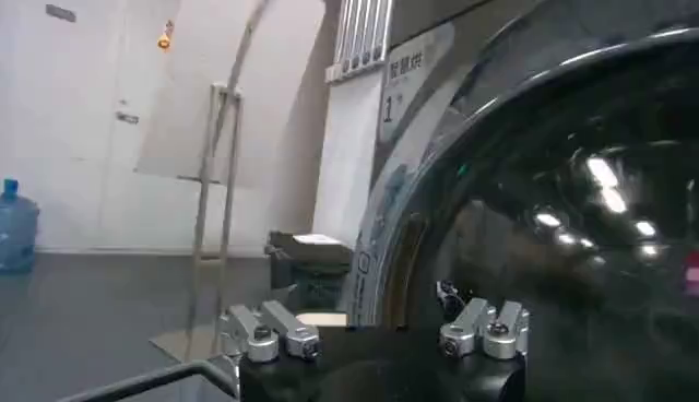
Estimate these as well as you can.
- please estimate depth for the surface at [118, 198]
(Unit: cm) Just the number.
= 285
- Need depth of the surface at [141, 207] from the camera. (Unit: cm) Just the number.
= 293
- In this picture, how far from the camera is the surface at [157, 57]? (Unit: cm) Just the number.
= 285
- From the camera's point of view, is the surface at [182, 334] or the surface at [43, 81] farther away?
= surface at [43, 81]
- Out of the surface at [98, 323] and the surface at [138, 212], which is closer in?
= surface at [98, 323]
- Report the point-to-point distance between the surface at [141, 207] and the surface at [118, 198]. (Unit: cm) Just the number.
= 17
- Give the 3D distance separating the surface at [43, 81] and the surface at [138, 212]. (Unit: cm) Just the number.
= 110
- Estimate, in the real 3D scene, the distance from the surface at [98, 323] to the surface at [182, 334]. (Unit: cm) Just the number.
= 37
